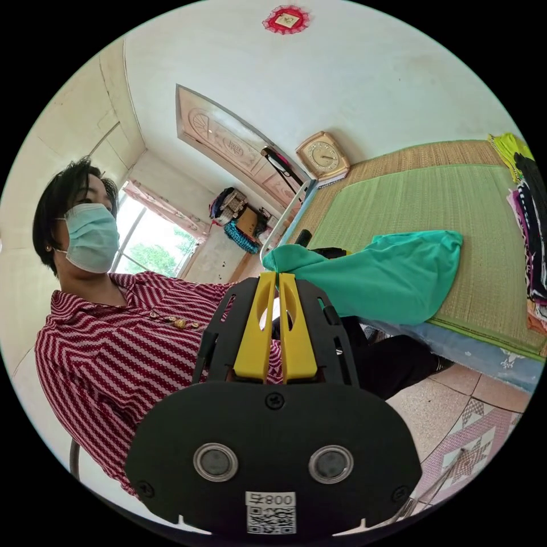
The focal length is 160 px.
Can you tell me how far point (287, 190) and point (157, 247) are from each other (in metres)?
3.068

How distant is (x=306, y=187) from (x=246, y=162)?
104.0 centimetres

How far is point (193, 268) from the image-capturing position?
329.6 cm

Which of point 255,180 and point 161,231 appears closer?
point 255,180

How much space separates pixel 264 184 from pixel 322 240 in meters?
1.789

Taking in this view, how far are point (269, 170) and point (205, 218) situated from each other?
1996 millimetres

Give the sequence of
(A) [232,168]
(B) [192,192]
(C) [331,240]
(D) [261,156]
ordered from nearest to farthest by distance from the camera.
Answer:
(C) [331,240]
(D) [261,156]
(A) [232,168]
(B) [192,192]

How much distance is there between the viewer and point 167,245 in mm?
3112

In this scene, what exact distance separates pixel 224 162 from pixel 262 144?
103.5cm

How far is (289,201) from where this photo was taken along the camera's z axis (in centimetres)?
234.2

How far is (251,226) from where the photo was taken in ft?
9.697

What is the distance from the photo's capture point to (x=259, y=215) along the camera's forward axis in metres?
2.955

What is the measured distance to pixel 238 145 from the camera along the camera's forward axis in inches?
61.40

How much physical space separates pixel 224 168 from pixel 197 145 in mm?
604

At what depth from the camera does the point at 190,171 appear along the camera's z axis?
8.627 ft

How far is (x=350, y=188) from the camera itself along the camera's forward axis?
100.0cm

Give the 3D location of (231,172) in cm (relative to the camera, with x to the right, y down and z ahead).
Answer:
(-72.0, -166.3, 215.5)

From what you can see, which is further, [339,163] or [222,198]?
[222,198]

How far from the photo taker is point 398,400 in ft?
2.072

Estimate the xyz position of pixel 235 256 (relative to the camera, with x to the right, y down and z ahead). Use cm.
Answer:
(-96.9, -51.9, 363.6)

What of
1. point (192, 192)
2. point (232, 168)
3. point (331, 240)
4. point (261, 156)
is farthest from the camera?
point (192, 192)

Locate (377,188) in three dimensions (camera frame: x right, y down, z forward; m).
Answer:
(0.618, -0.553, 0.787)
